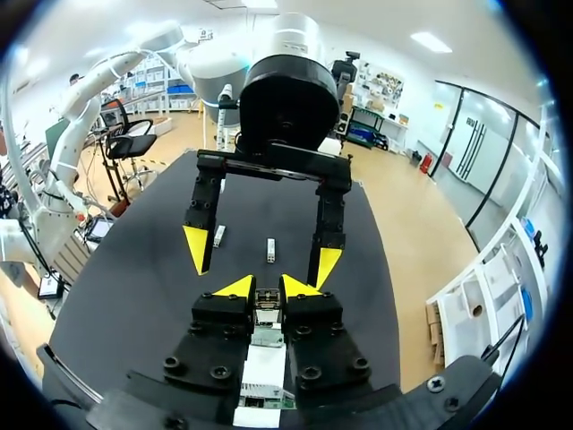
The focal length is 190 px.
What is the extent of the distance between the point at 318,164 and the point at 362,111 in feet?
12.489

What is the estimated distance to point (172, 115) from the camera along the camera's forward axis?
11.648ft

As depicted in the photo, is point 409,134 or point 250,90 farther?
point 409,134

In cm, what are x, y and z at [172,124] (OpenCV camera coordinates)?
(-197.8, -163.1, 303.0)

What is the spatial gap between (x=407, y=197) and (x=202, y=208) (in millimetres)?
2739

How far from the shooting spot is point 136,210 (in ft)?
1.313

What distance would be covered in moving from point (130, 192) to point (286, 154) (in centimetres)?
199.2

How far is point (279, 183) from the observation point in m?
0.568

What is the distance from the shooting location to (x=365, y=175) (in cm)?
234.1

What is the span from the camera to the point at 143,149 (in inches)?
50.11

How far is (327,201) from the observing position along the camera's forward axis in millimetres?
153

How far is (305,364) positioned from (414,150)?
512.5 centimetres

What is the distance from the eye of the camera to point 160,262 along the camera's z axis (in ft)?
1.030

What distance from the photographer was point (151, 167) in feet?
6.226

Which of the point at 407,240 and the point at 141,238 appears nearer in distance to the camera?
the point at 141,238

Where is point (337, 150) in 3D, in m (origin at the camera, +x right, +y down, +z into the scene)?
(0.767, -0.707, 2.147)

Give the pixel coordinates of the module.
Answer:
(268, 301)

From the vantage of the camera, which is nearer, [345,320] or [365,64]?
[345,320]
